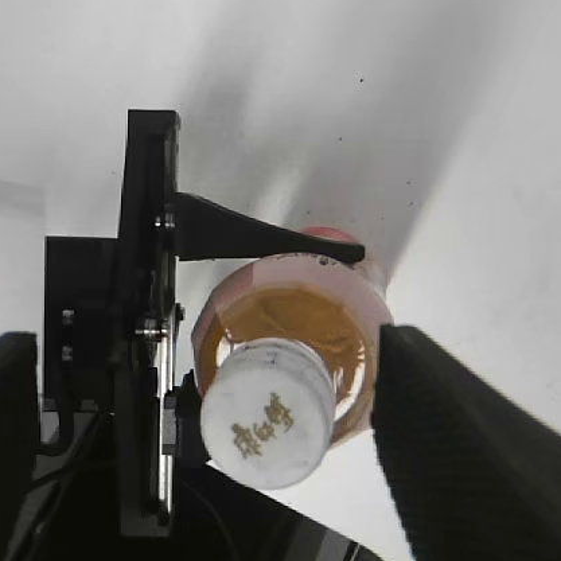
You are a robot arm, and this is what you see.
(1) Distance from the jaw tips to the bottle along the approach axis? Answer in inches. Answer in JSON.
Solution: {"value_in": 0.4}
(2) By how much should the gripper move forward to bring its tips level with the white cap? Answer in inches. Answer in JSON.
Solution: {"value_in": 0.4}
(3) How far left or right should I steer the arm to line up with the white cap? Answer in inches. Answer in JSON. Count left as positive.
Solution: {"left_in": -0.5}
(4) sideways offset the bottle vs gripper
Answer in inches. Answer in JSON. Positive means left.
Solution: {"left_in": -0.7}
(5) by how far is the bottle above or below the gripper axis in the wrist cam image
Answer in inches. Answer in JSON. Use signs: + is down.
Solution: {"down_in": 0.5}
